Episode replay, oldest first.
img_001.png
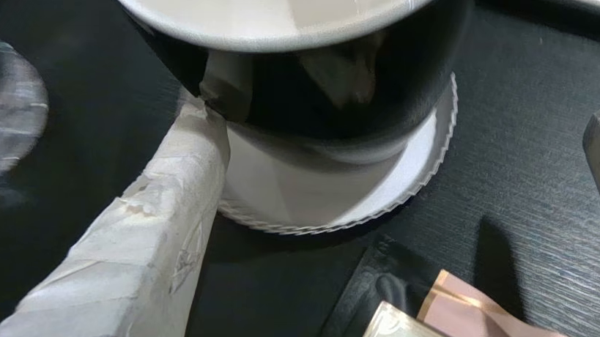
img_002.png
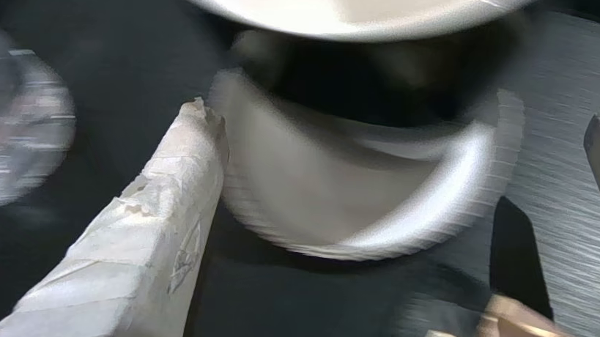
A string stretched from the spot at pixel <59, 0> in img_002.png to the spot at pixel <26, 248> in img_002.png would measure 108 millimetres.
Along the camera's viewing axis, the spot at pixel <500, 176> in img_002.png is 151 millimetres out.
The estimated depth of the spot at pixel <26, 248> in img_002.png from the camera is 179 millimetres.
